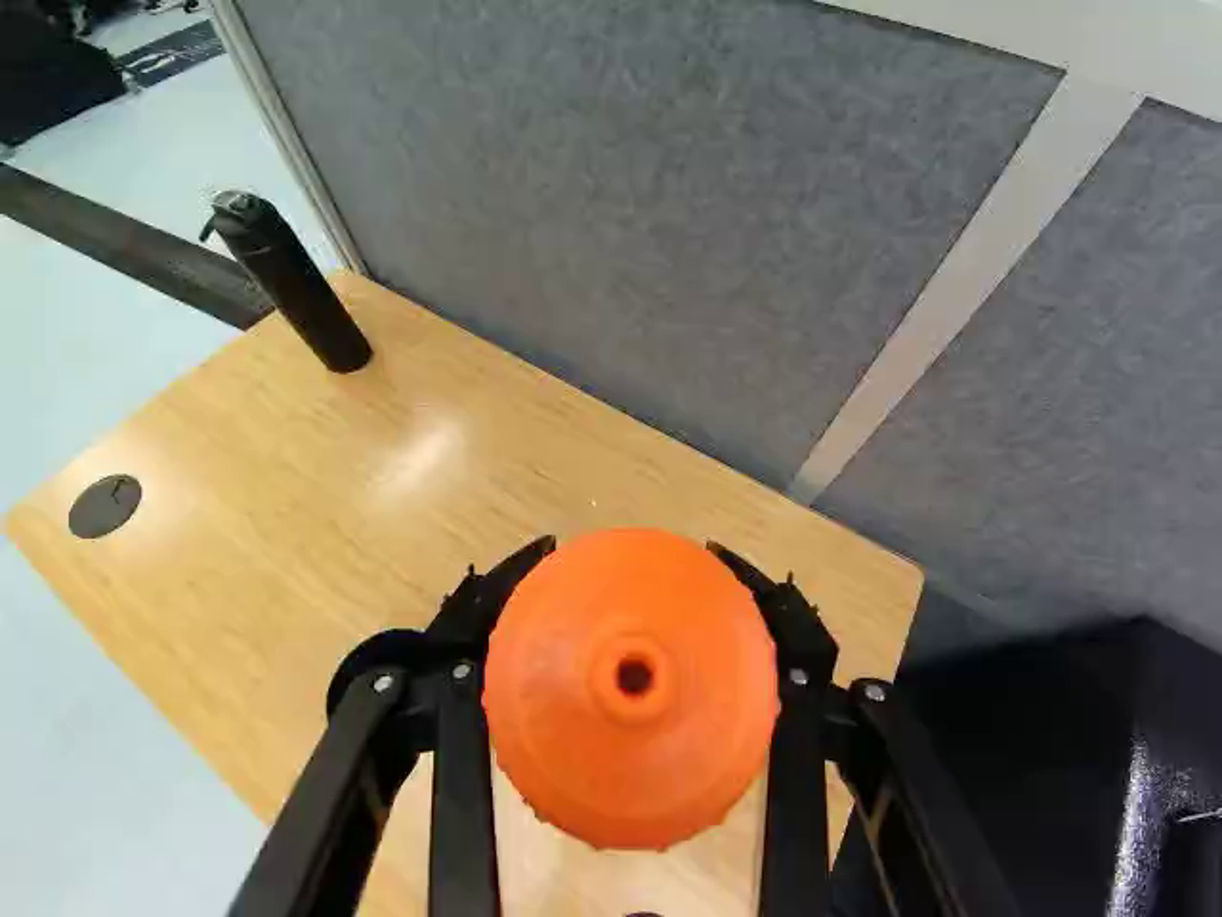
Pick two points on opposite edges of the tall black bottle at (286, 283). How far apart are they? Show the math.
Real span ≈ 7.2 cm
Opposite edges: (271, 298), (313, 259)
Span in pixels = sqrt((313 - 271)^2 + (298 - 259)^2) = 57 px
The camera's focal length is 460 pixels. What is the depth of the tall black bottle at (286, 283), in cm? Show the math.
Distance = focal length * real span / span in pixels = 460 * 7.2 / 57 = 58.1 cm
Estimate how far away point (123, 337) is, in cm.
167.5
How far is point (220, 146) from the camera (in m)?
2.34
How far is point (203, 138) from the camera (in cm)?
238.1
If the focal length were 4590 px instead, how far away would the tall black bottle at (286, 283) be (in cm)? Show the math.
Distance = focal length * real span / span in pixels = 4590 * 7.2 / 57 = 579.8 cm
